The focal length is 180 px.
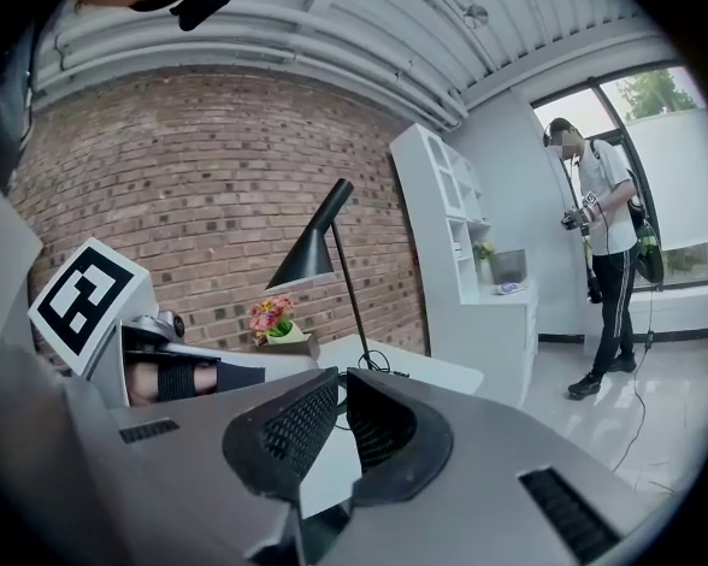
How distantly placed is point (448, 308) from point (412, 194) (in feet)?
2.424

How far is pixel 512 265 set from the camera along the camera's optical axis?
1218mm

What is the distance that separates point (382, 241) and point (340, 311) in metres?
0.488

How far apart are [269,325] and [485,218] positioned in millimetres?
2037

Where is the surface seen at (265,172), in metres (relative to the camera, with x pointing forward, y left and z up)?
(0.709, 0.402, 0.509)

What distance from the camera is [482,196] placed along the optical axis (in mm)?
1552

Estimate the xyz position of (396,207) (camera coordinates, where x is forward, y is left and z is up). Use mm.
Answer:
(1167, -291, 506)

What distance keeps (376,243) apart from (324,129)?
2.542ft

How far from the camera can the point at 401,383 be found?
0.088 meters

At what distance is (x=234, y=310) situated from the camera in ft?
2.037

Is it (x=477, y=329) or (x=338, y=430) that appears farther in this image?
(x=477, y=329)

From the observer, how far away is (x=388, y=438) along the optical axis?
0.220ft

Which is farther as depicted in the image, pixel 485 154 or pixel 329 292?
pixel 485 154

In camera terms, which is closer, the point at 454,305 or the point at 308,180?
the point at 308,180

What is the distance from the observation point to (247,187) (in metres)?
0.664

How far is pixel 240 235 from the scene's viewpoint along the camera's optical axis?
0.647m

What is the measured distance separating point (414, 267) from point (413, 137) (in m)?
0.858

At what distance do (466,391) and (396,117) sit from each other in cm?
203.9

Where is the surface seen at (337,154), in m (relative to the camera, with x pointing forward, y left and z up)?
(0.936, 0.088, 0.751)

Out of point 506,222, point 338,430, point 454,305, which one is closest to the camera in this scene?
point 338,430

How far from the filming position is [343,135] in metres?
0.974

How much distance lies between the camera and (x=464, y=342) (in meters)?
0.954

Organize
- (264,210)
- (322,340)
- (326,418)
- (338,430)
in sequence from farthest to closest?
1. (322,340)
2. (264,210)
3. (338,430)
4. (326,418)
